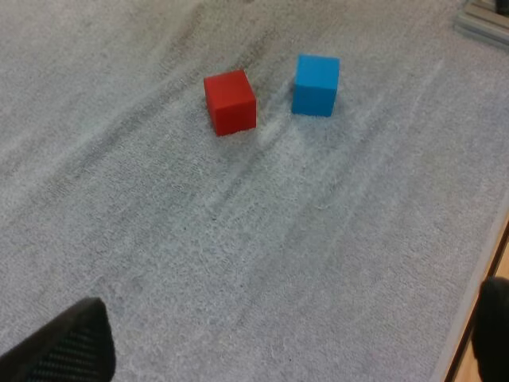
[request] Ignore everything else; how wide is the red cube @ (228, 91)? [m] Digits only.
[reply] 0.043
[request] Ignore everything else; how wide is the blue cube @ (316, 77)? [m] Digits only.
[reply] 0.037
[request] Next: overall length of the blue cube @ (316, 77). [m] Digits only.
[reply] 0.052
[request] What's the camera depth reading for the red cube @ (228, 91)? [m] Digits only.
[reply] 0.430
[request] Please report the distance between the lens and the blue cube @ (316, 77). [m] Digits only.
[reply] 0.437
